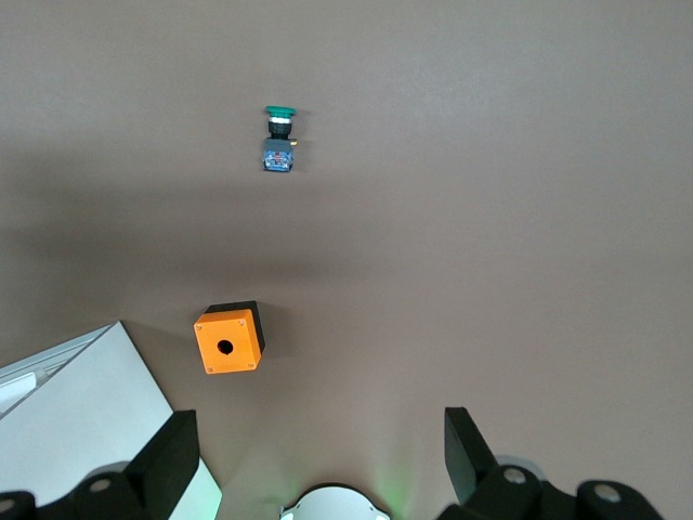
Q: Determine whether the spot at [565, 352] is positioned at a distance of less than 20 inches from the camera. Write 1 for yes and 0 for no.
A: 0
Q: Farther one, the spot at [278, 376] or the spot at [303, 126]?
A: The spot at [278, 376].
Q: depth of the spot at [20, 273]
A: About 23.9 inches.
